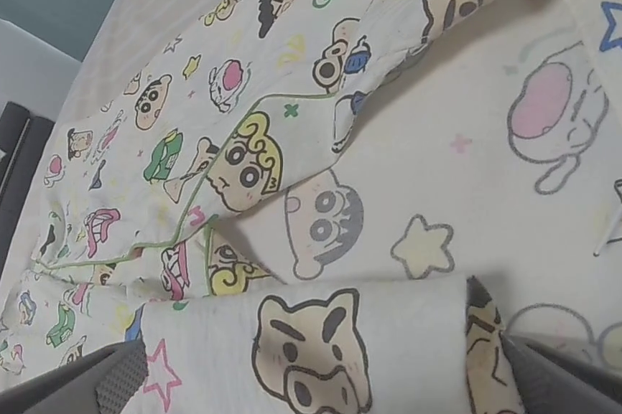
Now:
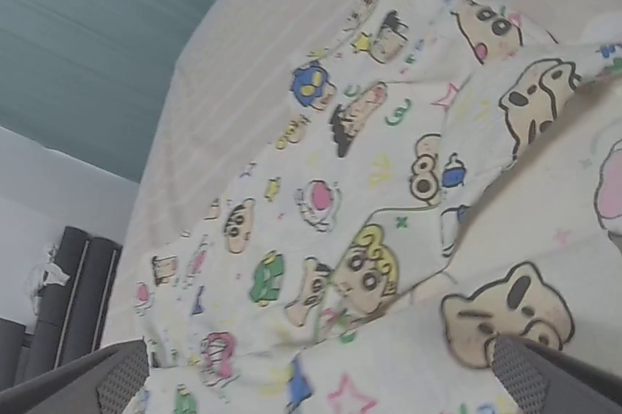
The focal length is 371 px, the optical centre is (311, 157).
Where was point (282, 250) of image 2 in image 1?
[183, 128]
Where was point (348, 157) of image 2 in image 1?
[267, 37]
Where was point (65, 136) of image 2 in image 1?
[20, 7]
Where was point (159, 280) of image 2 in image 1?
[72, 153]
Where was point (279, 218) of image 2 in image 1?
[189, 96]
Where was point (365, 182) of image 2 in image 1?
[274, 62]
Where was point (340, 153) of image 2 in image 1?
[262, 33]
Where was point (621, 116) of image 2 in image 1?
[564, 26]
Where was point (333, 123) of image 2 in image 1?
[263, 1]
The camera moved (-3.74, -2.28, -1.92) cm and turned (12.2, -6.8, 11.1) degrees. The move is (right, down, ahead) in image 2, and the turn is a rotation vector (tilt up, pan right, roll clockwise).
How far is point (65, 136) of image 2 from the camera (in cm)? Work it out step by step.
Match in image 1: (20, 7)
Lens distortion: too large to triangulate
Estimated depth ≈ 207.5 cm
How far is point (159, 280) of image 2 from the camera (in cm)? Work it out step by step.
Match in image 1: (72, 153)
Lens distortion: too large to triangulate
Estimated depth ≈ 46.8 cm
